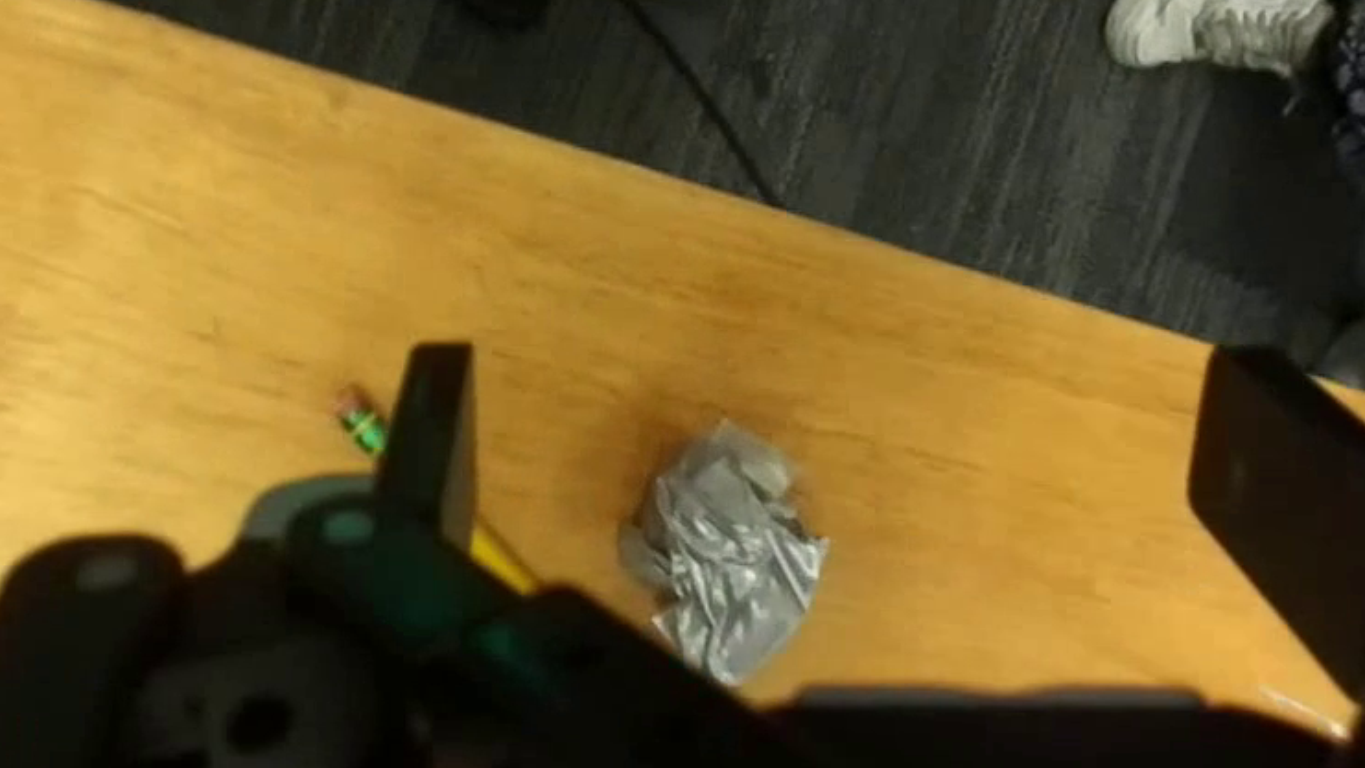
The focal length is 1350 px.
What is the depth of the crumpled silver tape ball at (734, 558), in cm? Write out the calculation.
Physical size ≈ 4.7 cm
Edges: (653, 477), (800, 624)
Apparent size = √((800 − 653)² + (624 − 477)²) = 208 px
Depth = focal length × physical size ÷ apparent size = 1350 × 4.7 ÷ 208 = 30.5 cm
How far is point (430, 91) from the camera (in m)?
1.221
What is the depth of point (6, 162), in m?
0.294
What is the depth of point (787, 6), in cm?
130.3
